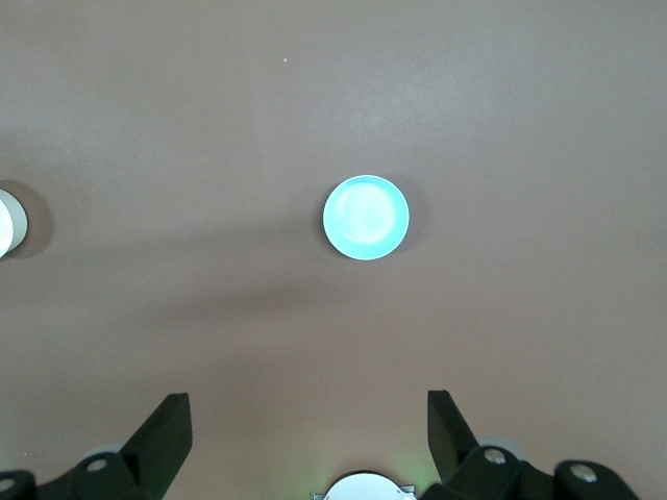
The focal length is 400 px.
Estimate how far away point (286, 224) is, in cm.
61.0
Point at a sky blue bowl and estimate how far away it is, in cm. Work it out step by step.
Location: (367, 216)
Opposite edges: (323, 217), (409, 217)
Size in the image = 409 − 323 = 86 px
Actual size ≈ 12.3 cm
Distance = focal length × actual size / size in the image = 400 × 12.3 / 86 = 57.2 cm
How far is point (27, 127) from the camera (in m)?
0.58
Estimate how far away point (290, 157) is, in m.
0.59
